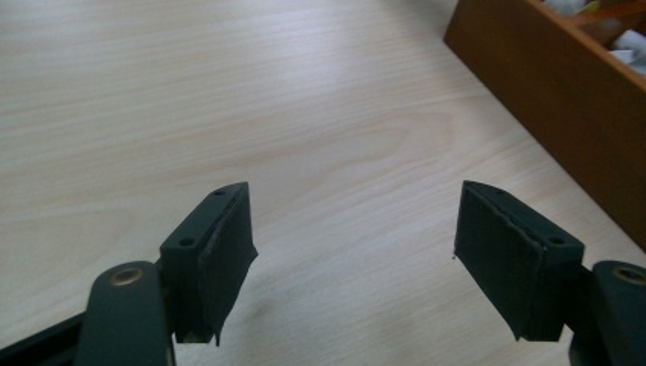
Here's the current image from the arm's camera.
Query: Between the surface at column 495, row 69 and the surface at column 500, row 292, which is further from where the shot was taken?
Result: The surface at column 495, row 69.
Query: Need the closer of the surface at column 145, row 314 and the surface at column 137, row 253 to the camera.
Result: The surface at column 145, row 314.
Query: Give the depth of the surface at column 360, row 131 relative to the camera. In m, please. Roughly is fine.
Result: 0.18 metres.
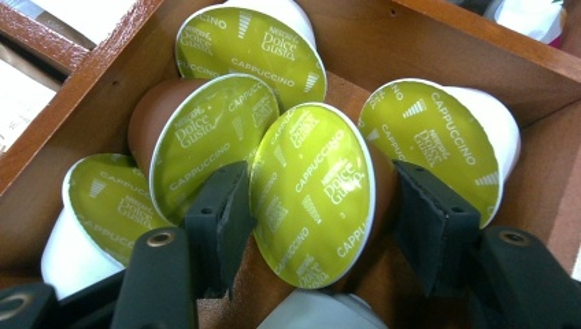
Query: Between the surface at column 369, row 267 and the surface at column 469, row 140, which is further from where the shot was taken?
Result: The surface at column 369, row 267.
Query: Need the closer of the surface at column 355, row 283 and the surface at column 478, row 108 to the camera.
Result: The surface at column 478, row 108.
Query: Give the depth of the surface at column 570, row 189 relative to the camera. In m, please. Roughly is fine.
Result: 0.07 metres.
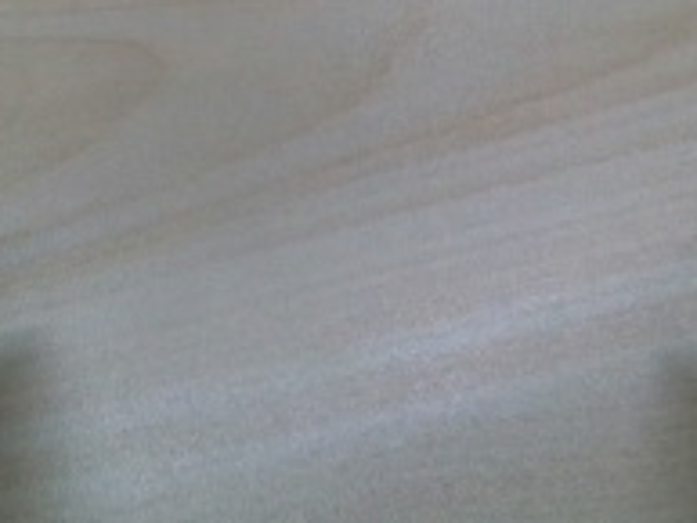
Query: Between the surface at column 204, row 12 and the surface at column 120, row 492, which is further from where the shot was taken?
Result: The surface at column 204, row 12.
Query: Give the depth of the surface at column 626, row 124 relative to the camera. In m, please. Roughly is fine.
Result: 0.12 metres.
